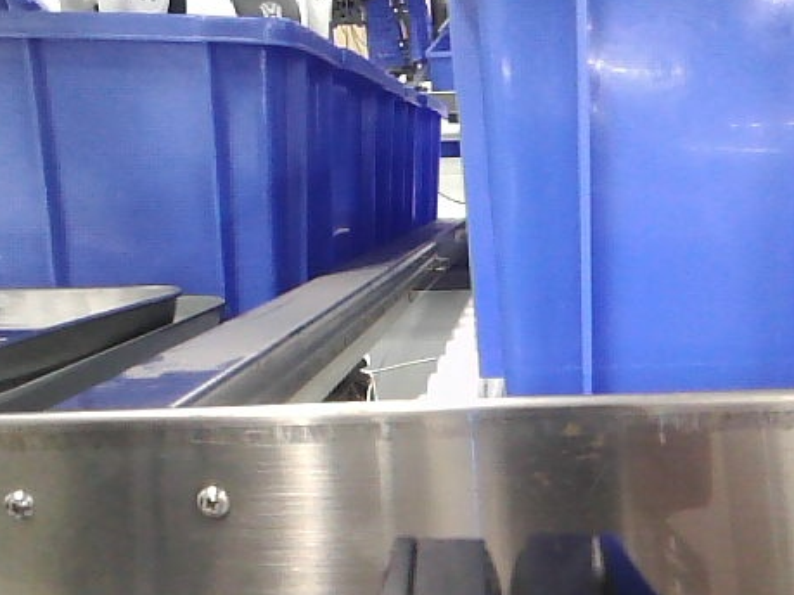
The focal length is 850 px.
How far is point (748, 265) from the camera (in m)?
0.24
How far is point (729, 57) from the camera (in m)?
0.23
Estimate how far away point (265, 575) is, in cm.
24.0
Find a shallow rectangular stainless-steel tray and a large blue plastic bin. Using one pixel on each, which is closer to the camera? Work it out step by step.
Shallow rectangular stainless-steel tray: pixel (61, 331), depth ≈ 35.4 cm
Large blue plastic bin: pixel (194, 153), depth ≈ 47.6 cm
Comparison: 35.4 < 47.6
Closer: shallow rectangular stainless-steel tray
